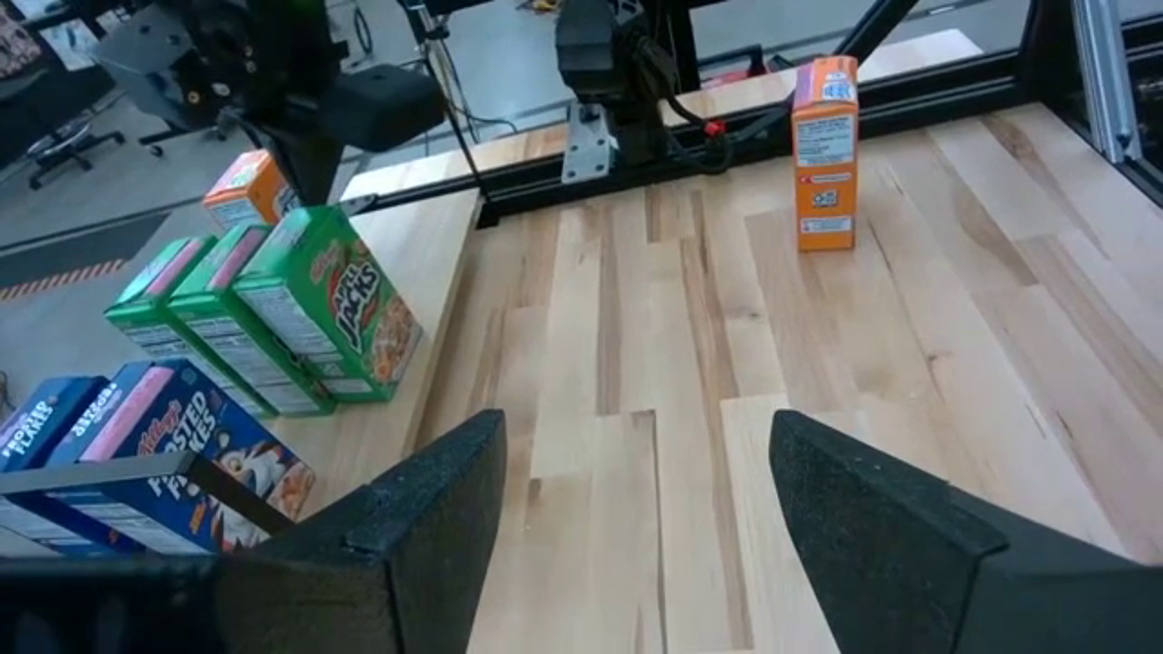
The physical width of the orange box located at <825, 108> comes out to 4.0 centimeters.
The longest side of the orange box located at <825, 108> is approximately 13.7 centimeters.
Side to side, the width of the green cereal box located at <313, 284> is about 8.3 centimeters.
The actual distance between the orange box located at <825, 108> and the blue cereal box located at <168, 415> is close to 42.5 centimeters.
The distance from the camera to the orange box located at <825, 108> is 38.8 centimeters.
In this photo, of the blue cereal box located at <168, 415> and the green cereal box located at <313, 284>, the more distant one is the green cereal box.
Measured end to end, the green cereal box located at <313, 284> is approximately 12.8 centimeters.
